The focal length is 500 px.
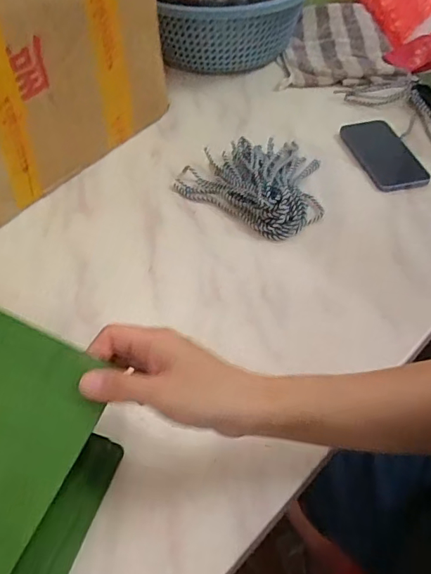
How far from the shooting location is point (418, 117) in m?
0.727

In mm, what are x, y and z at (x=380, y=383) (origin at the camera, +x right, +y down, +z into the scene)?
(122, 72, 366)

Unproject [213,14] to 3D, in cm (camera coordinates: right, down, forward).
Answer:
(-0.2, -38.9, 73.4)

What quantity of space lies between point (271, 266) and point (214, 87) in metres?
0.415

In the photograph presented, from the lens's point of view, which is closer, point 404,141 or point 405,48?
point 404,141

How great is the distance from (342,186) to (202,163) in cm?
18.6

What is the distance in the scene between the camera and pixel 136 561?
1.176 ft

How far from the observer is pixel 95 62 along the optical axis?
61.9cm

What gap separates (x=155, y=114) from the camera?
2.436ft

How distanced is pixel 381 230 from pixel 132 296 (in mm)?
296

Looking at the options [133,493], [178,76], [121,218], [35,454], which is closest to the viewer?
[35,454]

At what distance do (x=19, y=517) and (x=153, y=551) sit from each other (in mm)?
104

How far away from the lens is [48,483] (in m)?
0.317

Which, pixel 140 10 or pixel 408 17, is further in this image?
pixel 408 17

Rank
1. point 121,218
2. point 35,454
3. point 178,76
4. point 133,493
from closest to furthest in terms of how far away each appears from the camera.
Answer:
point 35,454 → point 133,493 → point 121,218 → point 178,76

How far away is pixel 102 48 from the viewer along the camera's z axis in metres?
0.616

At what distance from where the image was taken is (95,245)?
0.582 meters

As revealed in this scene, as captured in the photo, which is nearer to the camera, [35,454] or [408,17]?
[35,454]

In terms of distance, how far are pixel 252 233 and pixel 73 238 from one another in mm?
207

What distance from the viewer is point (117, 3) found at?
0.603m

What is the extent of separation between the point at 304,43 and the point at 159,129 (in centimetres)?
33.7

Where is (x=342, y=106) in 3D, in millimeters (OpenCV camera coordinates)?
(196, -276, 773)

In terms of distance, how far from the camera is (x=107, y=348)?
0.349 metres
